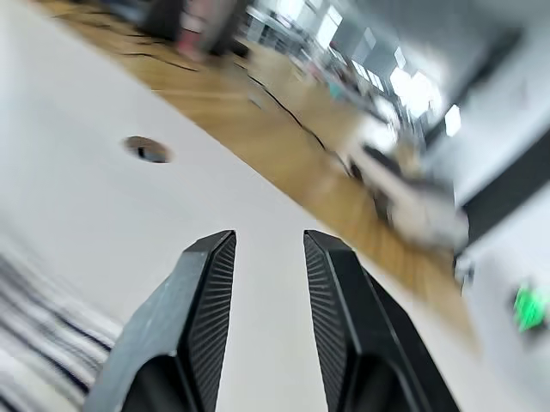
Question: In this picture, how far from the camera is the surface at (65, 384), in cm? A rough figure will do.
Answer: Roughly 13 cm

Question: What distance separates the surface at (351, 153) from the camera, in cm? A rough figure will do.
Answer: Roughly 61 cm

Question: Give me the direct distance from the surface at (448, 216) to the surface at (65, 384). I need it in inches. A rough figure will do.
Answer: Roughly 22 in

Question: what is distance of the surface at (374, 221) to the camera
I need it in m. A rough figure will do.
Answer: Roughly 0.50 m

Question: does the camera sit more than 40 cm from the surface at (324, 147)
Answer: Yes

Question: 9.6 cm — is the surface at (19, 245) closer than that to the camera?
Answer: No

